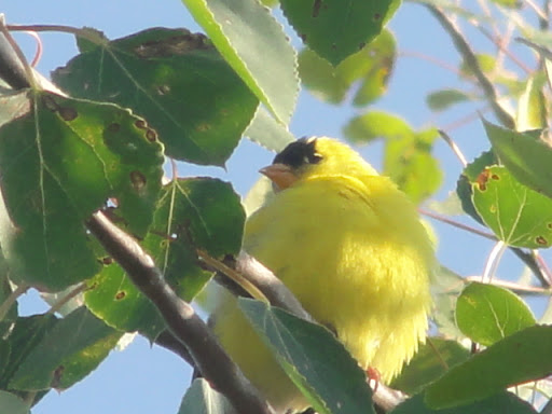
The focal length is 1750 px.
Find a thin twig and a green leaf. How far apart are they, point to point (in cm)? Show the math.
Thin twig: at (454, 148), depth: about 65.0 cm
Green leaf: at (168, 91), depth: about 46.9 cm
Offset in the image plane: about 9.5 cm
Depth offset = 65.0 - 46.9 = 18.1 cm
Total distance = sqrt(offset in the image plane^2 + depth offset^2) = sqrt(9.5^2 + 18.1^2) = 20.4 cm
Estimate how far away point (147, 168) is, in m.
0.450
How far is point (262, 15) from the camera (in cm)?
45.6
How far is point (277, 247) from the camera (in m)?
0.632
